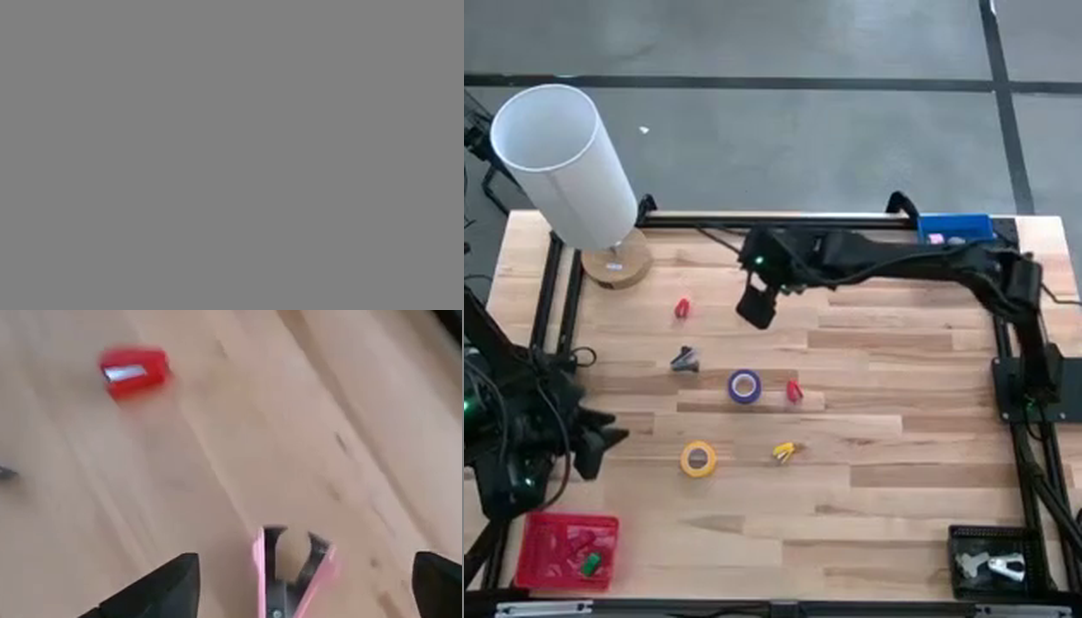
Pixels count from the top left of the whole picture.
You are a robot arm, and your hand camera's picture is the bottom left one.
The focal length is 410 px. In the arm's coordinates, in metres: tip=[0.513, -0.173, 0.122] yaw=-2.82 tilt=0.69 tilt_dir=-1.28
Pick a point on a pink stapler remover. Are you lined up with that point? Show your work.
Pink stapler remover: pixel (291, 578)
Spot straight below the gripper: (287, 603)
Gap right in the picture: about 0.003 m
Gap up in the picture: about 0.014 m
Picture right, in the arm's axes = (cos(yaw), sin(yaw)) = (cos(-2.82), sin(-2.82)) = (-0.949, -0.316)
Picture up, in the arm's axes = (-sin(yaw), cos(yaw)) = (0.316, -0.949)
Move = gap right * picture right + gap up * picture up = 0.003 * (-0.949, -0.316) + 0.014 * (0.316, -0.949) = (0.002, -0.014) m
Goal = tip + move = (0.513, -0.173) + (0.002, -0.014) = (0.515, -0.187) m
Distance to move = sqrt(0.002^2 + (-0.014)^2) = 0.014 m
Lined up (within 0.02 m)? 0.014 < 0.02, so yes
